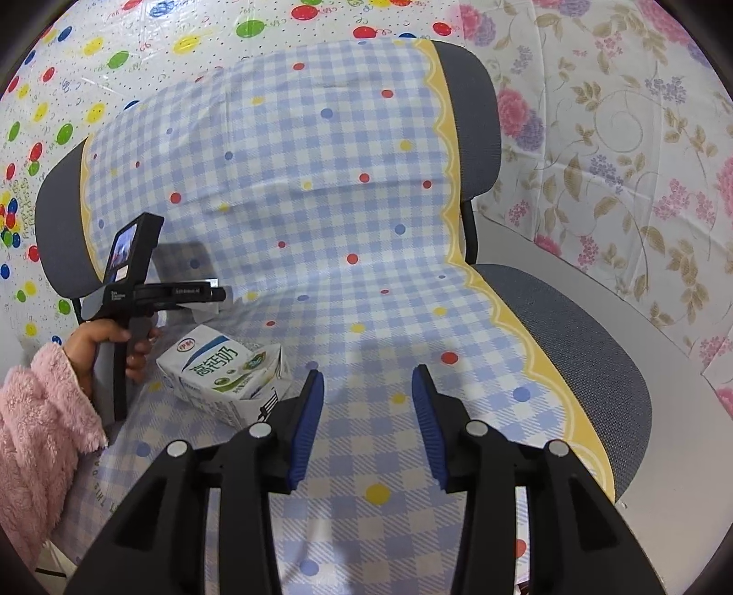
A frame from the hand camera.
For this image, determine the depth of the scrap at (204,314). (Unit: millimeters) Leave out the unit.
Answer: 325
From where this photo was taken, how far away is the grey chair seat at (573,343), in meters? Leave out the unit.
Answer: 0.217
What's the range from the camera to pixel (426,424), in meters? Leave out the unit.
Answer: 0.092
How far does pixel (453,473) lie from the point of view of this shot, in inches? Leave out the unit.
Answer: 2.5
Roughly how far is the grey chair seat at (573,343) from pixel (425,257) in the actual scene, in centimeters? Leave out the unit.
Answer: 23.5
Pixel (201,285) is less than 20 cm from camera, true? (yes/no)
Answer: No.
